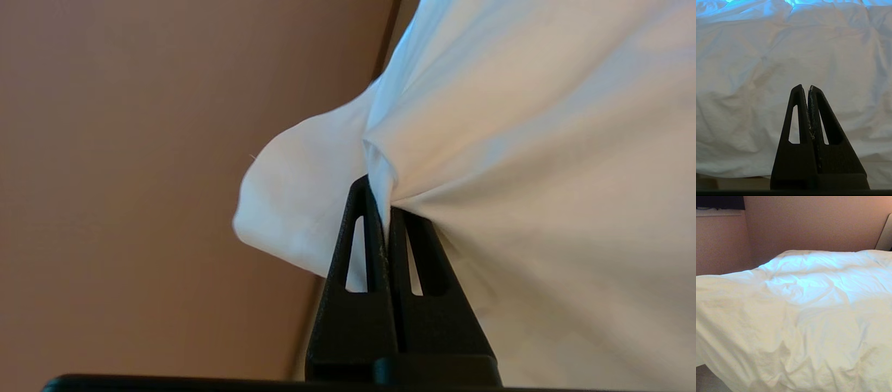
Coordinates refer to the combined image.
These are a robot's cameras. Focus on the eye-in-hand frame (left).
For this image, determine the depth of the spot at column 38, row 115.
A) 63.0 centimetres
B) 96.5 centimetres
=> A
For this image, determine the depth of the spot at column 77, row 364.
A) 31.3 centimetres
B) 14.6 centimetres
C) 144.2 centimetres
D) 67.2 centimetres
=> D
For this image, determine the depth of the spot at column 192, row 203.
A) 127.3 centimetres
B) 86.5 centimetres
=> B
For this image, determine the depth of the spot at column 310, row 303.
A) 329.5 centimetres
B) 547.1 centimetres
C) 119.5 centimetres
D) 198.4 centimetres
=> C
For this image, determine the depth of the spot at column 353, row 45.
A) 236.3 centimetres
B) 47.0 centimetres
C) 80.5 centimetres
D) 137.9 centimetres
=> D
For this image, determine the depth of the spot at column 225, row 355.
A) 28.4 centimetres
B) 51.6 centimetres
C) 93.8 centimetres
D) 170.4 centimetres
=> C
